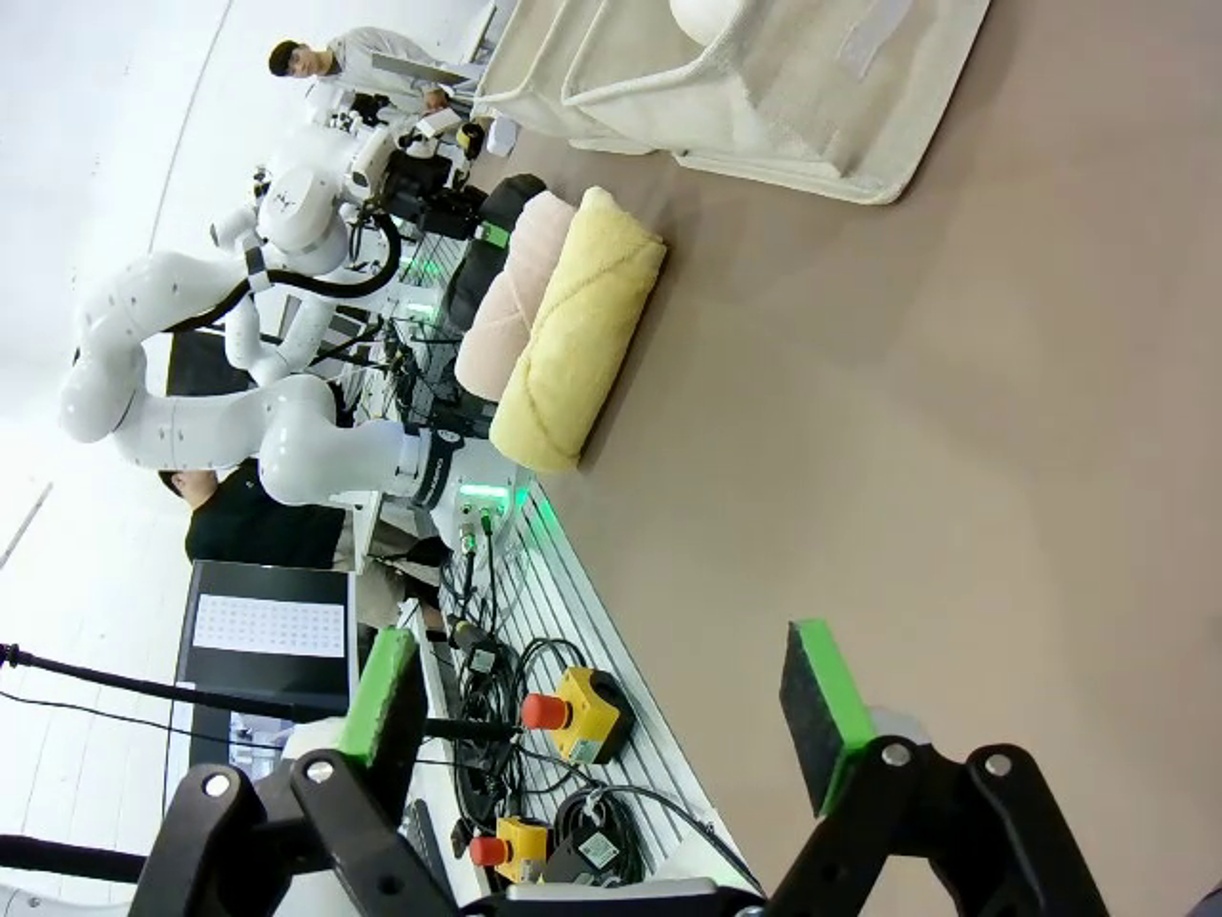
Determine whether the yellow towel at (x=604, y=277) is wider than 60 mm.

Yes.

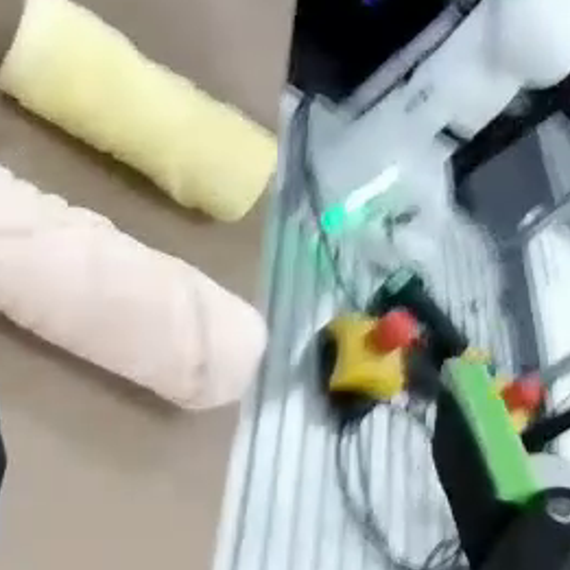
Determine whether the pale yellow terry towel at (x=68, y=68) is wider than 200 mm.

No.

